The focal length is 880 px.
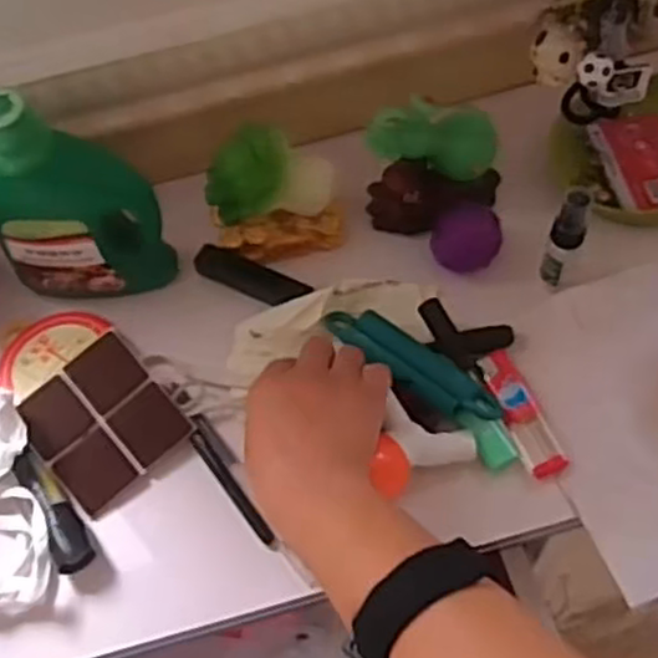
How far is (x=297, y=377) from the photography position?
0.505 m

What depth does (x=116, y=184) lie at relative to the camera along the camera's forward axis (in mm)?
560

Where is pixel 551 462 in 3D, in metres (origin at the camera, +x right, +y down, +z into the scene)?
(0.134, 0.080, 0.543)

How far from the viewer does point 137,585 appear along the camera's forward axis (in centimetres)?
52.8

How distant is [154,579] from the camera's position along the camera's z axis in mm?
529

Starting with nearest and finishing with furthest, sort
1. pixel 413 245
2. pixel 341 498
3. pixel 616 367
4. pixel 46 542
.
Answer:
pixel 341 498 → pixel 46 542 → pixel 616 367 → pixel 413 245

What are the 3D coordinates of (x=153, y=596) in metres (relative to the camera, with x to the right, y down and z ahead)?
(-0.104, 0.159, 0.525)

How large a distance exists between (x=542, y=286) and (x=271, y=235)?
187 millimetres

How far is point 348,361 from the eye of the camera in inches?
20.86

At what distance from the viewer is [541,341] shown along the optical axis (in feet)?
1.895

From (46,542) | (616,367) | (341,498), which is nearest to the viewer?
(341,498)

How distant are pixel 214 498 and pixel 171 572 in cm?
5.1

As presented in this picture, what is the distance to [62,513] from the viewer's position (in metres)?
0.536

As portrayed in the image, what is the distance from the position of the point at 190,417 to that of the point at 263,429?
10.0cm

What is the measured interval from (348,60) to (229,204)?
0.139 meters

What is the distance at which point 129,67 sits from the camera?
1.910ft

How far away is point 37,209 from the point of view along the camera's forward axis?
1.817 feet

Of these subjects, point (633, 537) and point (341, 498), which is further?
point (633, 537)

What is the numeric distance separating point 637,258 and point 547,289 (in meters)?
0.065

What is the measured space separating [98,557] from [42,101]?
298 millimetres

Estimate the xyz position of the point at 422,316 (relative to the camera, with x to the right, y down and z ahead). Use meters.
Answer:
(0.060, -0.008, 0.575)

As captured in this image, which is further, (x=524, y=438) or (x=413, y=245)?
(x=413, y=245)

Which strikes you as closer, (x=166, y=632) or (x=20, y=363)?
(x=166, y=632)
